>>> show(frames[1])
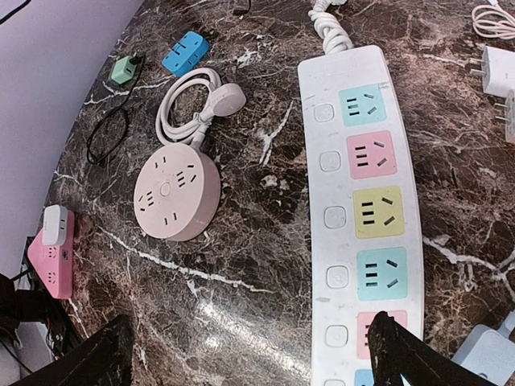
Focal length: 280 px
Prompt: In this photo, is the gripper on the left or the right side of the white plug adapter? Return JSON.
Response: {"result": "right"}

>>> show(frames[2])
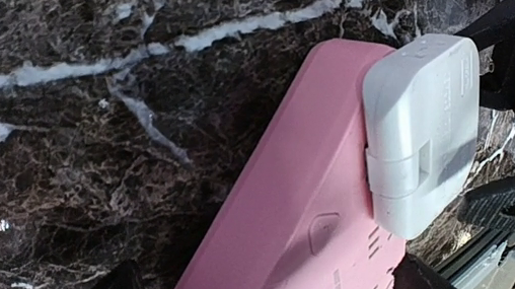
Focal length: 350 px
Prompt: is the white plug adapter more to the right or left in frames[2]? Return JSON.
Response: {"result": "right"}

